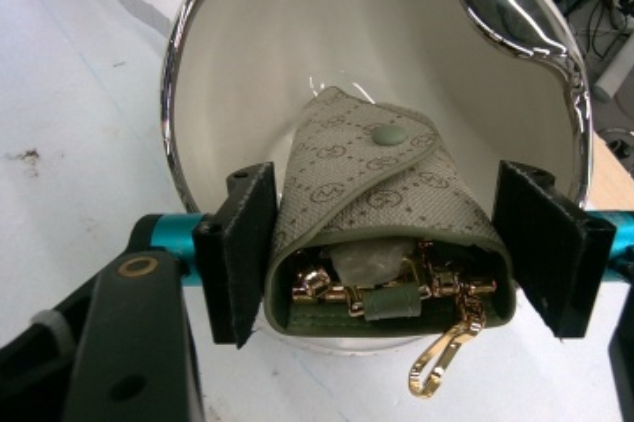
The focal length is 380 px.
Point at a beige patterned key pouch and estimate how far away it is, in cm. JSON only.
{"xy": [388, 247], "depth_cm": 8.8}
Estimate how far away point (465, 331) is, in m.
0.090
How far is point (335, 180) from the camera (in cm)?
9.1
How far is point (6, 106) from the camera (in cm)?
16.4
